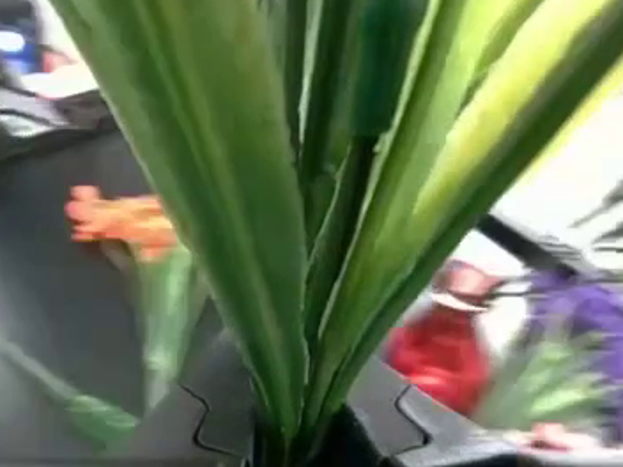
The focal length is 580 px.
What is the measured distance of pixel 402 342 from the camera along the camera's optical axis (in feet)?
1.213

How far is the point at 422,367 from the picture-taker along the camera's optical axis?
0.363 m

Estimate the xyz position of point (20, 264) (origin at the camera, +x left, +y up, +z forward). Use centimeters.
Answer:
(25.1, -2.7, 46.6)

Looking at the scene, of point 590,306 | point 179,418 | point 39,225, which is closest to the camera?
point 179,418

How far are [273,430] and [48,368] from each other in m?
0.369

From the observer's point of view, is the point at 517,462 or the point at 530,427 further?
the point at 530,427

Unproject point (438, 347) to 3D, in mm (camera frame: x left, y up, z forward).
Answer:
(-74, -68, 356)

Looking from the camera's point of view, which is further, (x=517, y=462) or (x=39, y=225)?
(x=39, y=225)

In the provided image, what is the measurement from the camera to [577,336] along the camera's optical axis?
0.416m

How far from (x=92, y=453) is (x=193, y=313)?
4.86 inches

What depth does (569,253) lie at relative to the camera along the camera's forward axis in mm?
510

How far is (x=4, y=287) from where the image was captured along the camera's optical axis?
44.4 centimetres

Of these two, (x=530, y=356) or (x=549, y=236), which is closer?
(x=530, y=356)

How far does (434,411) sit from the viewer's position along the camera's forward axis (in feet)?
0.229

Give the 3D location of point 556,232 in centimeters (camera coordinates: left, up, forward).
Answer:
(-21.2, 0.0, 53.8)

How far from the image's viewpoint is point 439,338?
354mm

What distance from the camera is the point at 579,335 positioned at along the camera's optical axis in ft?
1.369

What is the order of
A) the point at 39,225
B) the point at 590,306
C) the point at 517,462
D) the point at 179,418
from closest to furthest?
1. the point at 517,462
2. the point at 179,418
3. the point at 590,306
4. the point at 39,225

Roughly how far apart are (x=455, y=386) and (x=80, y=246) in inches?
12.96

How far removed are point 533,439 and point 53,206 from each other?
44.4 centimetres

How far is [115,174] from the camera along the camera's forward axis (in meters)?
0.577

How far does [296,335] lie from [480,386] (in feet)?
1.069

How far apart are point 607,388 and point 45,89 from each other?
1.965ft
